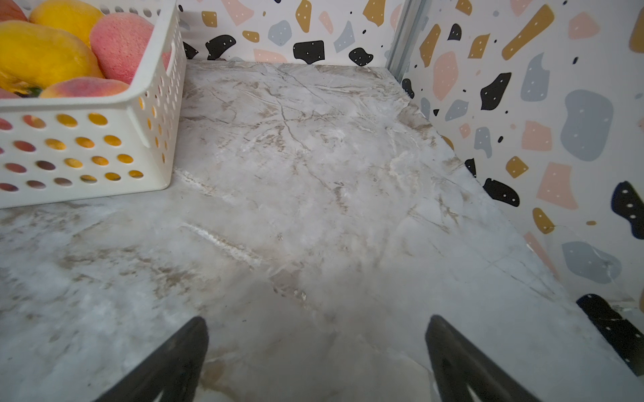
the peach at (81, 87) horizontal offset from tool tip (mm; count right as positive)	-159
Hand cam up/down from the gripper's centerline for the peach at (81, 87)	up
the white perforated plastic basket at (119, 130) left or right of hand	left
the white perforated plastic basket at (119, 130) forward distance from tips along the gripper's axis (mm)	80
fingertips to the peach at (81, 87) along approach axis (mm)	102
